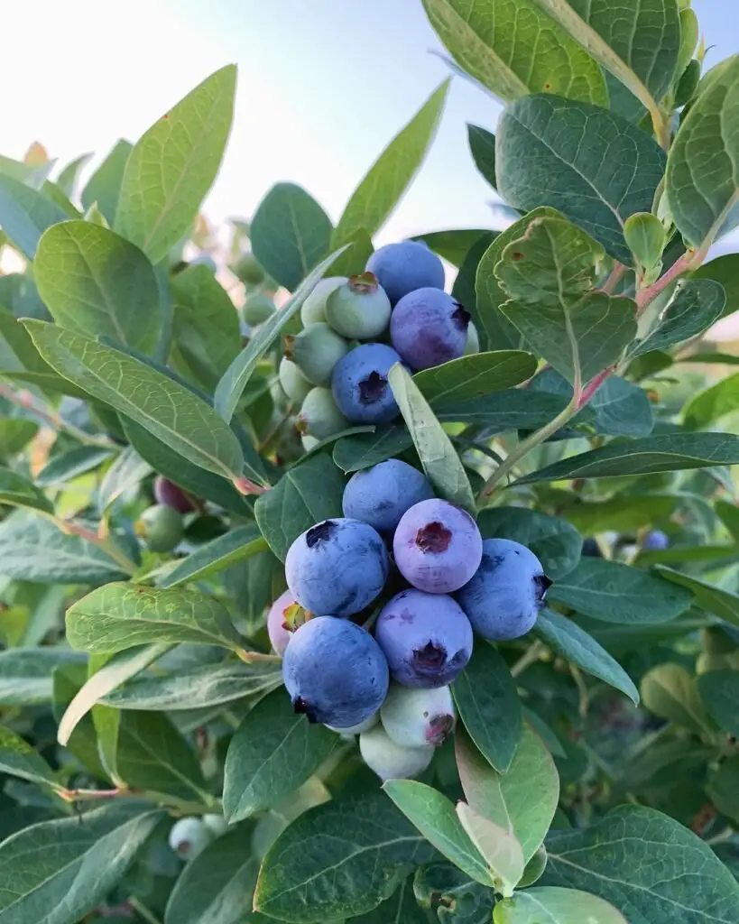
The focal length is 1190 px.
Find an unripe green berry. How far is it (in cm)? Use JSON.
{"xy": [358, 308], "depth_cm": 21.0}
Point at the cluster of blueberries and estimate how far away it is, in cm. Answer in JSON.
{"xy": [406, 623], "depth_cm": 18.1}
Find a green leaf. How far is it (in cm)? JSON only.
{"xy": [143, 398], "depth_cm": 19.7}
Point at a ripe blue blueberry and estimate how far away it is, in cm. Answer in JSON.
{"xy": [335, 671], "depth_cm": 17.7}
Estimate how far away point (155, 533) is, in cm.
26.8
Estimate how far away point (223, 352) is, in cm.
25.5
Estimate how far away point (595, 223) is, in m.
0.20
